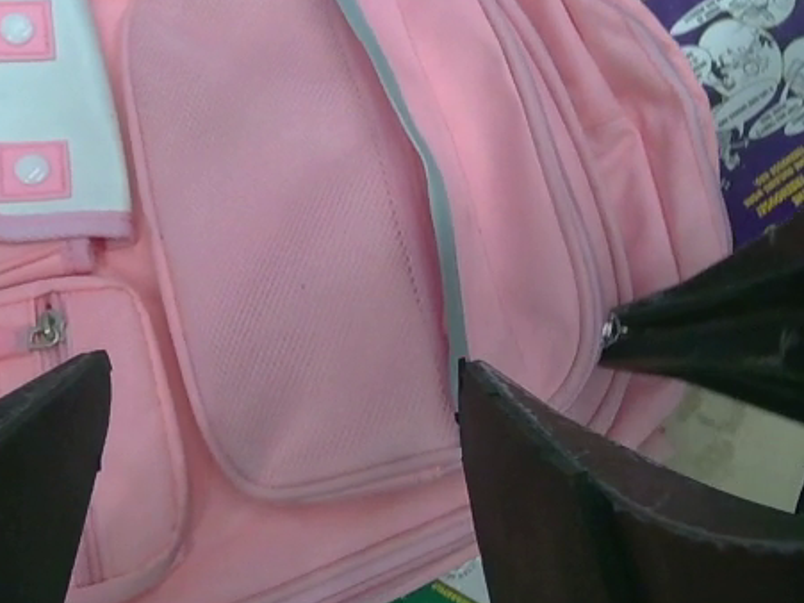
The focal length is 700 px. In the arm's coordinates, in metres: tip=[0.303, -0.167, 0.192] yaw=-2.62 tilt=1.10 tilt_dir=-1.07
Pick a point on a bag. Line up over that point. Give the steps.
Bag: at (295, 148)
Going straight down, the gripper lands at: (280, 402)
Offset right in the picture ≈ 0.004 m
Offset up in the picture ≈ 0.092 m
Picture right, in the arm's axes = (cos(yaw), sin(yaw)) = (cos(-2.62), sin(-2.62)) = (-0.867, -0.498)
Picture up, in the arm's axes = (-sin(yaw), cos(yaw)) = (0.498, -0.867)
Move = offset right × picture right + offset up × picture up = 0.004 × (-0.867, -0.498) + 0.092 × (0.498, -0.867) = (0.042, -0.082) m
Target = tip + move = (0.303, -0.167) + (0.042, -0.082) = (0.345, -0.249) m
Length of the move = √(0.042² + (-0.082)²) = 0.092 m
Lined up before moving (within 0.02 m)? 0.092 ≥ 0.02, so no
